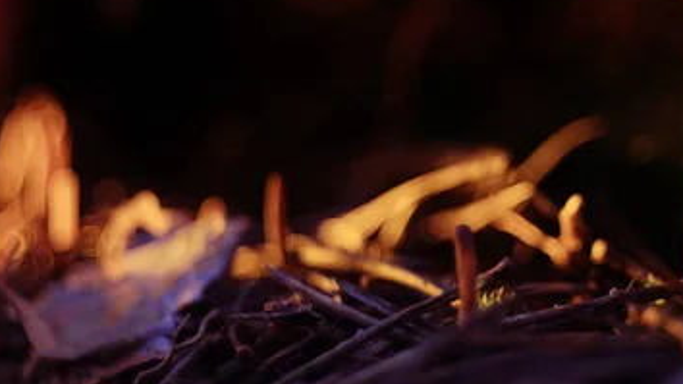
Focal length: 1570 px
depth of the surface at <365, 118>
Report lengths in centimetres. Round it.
25 cm
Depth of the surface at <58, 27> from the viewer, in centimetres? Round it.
26 cm
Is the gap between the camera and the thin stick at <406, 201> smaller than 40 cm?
yes
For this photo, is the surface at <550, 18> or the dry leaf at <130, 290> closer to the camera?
the dry leaf at <130, 290>
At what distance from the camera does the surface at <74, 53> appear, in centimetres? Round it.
26 cm
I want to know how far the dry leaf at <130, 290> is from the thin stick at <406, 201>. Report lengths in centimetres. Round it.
4 cm
